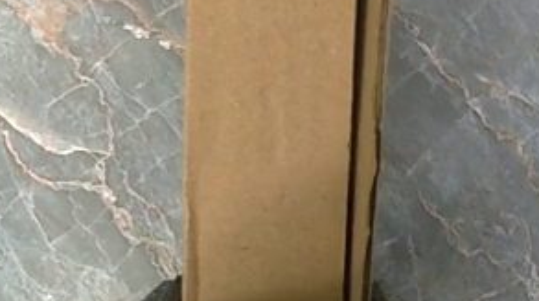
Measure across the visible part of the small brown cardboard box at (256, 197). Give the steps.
Physical span: about 2.8 cm
Edge pixels: (184, 192), (373, 207)
Span in the image = sqrt((373 - 184)^2 + (207 - 192)^2) = 190 px
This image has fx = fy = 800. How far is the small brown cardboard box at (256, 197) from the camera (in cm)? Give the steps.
Depth = focal length * physical span / span in the image = 800 * 2.8 / 190 = 11.8 cm
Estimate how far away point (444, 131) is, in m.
0.203
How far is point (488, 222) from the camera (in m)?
0.207
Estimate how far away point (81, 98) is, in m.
0.196
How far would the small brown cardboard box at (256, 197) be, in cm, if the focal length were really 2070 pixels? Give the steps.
Depth = focal length * physical span / span in the image = 2070 * 2.8 / 190 = 30.5 cm
